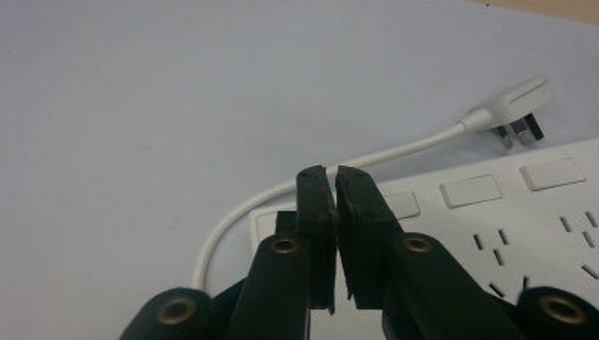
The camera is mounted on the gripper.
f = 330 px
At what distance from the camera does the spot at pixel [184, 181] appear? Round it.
0.23 m.
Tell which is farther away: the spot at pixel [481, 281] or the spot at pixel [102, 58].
The spot at pixel [102, 58].
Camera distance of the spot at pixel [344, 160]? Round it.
0.22 m.
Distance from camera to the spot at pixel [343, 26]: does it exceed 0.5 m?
Nope.
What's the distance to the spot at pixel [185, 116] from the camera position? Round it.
0.25 m.
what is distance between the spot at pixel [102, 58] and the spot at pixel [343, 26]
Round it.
0.21 m.
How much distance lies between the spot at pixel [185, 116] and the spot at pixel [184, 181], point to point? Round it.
0.06 m.
